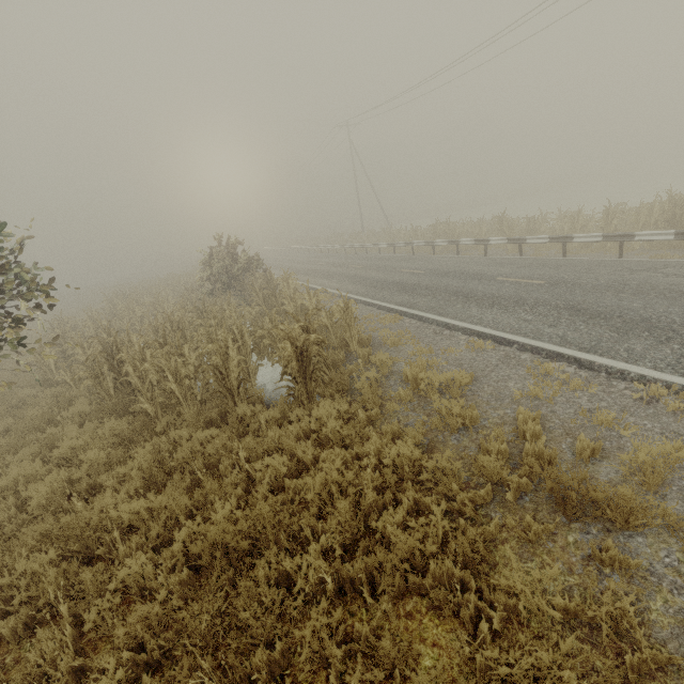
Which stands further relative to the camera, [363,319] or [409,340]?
[363,319]

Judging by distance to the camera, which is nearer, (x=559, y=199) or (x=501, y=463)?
(x=501, y=463)

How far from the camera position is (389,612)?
3244 mm

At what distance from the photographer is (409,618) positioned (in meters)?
3.23

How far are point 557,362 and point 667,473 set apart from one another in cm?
306

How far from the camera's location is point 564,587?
3143 millimetres

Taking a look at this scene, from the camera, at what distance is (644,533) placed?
333cm

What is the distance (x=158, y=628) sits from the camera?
11.4 ft

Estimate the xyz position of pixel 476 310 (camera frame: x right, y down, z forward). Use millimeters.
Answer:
(3769, -886, 9609)

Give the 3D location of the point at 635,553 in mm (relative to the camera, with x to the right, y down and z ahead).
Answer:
(2739, 1971, 3193)

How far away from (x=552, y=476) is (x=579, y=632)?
1.22m

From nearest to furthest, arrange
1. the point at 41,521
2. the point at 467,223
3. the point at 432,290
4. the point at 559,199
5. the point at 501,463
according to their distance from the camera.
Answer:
the point at 501,463
the point at 41,521
the point at 432,290
the point at 467,223
the point at 559,199

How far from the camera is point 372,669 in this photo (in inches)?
115

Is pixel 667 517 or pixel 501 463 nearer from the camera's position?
pixel 667 517

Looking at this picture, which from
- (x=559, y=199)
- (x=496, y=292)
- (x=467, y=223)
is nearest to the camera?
(x=496, y=292)

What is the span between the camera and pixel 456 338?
8.59m

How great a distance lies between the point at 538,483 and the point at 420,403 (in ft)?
7.82

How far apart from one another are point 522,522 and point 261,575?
2891mm

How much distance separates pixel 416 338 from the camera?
9.16 m

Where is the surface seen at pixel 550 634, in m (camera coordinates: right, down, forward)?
(1.77, 2.48, 2.90)

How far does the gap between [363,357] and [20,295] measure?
24.0 ft
